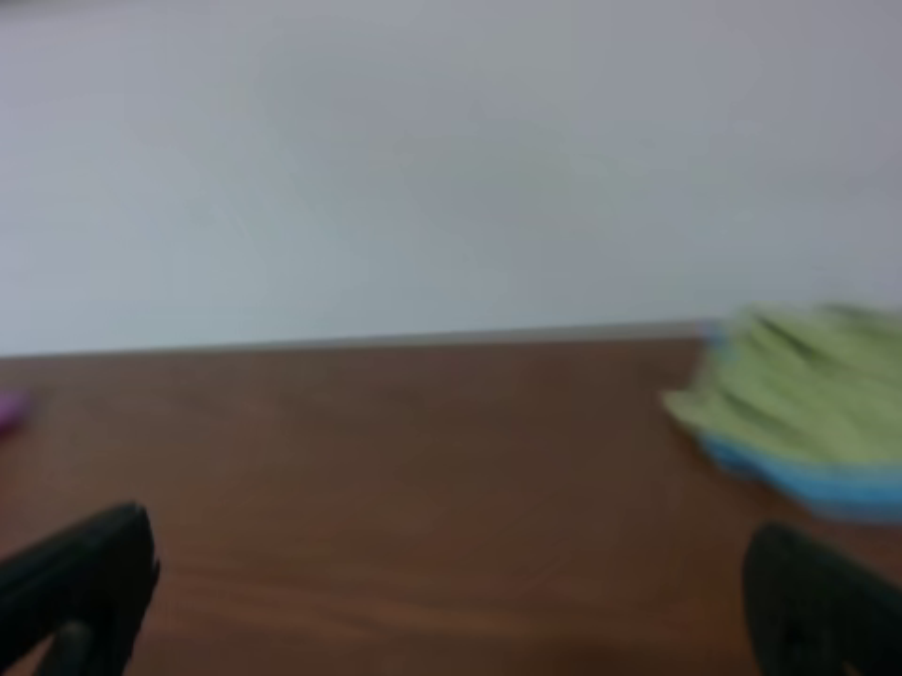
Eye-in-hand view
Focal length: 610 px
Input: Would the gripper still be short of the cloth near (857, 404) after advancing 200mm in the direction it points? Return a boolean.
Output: True
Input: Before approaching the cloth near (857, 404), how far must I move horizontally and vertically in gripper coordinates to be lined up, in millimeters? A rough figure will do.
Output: right: 271; down: 137
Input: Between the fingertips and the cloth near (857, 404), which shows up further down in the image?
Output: The fingertips
